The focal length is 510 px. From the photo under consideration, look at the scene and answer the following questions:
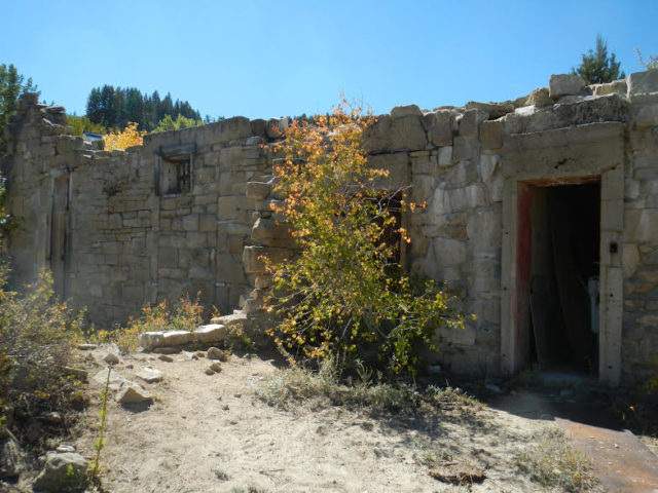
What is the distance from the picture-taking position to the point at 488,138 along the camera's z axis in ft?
16.0

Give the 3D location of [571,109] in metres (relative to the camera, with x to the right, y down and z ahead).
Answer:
(2.14, -1.21, 4.49)

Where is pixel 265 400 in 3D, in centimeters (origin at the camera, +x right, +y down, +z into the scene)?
(-51, 125, 412)

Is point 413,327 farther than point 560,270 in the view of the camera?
No

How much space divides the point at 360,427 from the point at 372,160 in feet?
9.53

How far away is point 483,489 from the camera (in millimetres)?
2850

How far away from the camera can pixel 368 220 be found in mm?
4715

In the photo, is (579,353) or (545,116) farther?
(579,353)

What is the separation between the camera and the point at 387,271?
5.57m

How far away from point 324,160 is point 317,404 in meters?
2.38

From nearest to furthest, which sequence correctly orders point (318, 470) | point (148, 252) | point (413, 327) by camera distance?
1. point (318, 470)
2. point (413, 327)
3. point (148, 252)

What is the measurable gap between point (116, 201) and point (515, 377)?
6766 mm

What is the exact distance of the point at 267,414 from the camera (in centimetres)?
386

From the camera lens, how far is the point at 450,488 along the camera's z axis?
2.85 meters

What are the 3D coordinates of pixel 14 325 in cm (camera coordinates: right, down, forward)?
(-208, 52, 337)

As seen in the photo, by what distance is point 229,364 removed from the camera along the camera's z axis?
499 cm

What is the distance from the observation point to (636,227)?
4.20m

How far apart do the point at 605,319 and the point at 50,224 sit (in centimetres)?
912

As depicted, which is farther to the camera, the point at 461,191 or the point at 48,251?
the point at 48,251

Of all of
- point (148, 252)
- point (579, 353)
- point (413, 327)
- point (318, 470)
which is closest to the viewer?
point (318, 470)

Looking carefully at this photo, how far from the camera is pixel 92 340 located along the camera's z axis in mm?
5715

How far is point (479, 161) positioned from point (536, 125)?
59cm

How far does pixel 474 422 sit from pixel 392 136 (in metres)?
3.01
